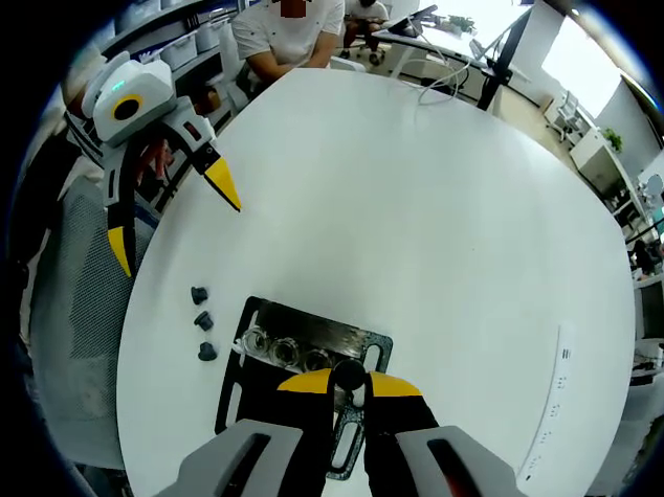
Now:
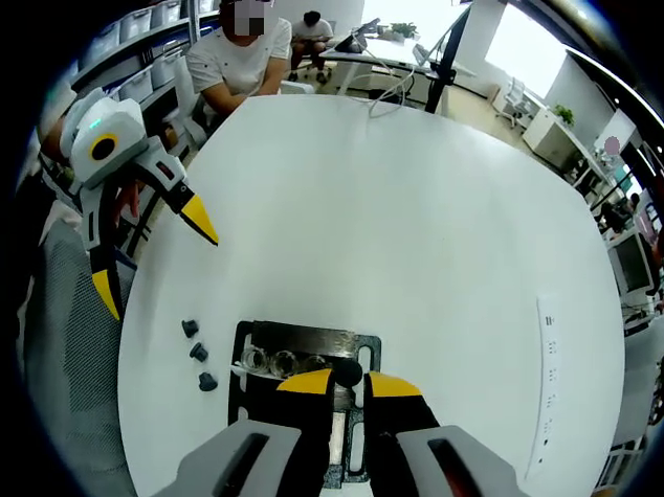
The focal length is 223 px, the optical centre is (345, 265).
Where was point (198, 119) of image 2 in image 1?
[242, 85]
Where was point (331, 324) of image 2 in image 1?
[342, 318]
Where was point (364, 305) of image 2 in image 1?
[383, 301]
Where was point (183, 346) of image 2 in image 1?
[189, 313]
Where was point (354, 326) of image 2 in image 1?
[367, 323]
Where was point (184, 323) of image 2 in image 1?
[194, 290]
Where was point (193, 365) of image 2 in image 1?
[196, 333]
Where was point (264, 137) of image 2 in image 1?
[305, 109]
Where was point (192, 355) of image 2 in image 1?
[196, 322]
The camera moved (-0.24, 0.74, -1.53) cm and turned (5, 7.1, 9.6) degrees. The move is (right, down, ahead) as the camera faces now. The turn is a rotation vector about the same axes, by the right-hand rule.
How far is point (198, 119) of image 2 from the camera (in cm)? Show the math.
Same point in image 1: (242, 85)
Lens distortion: too large to triangulate
Estimated depth ≈ 60.7 cm
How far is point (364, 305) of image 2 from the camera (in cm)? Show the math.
Same point in image 1: (383, 301)
Lens distortion: small
Corrected for the turn = (383, 301) rotated by (-5, -7.1, -9.6) degrees = (363, 316)
Shift in y = 316 − 305 = 11 px
Pixels from centre = 316 − 265 = 51 px
Depth = (focal length × move down − pixels from centre × move ahead) ÷ shift = (223 × 0.74 − 51 × (-1.53)) ÷ 11 = (165.02 − (-78.03)) ÷ 11 = 243.05 ÷ 11 = 22.1 cm
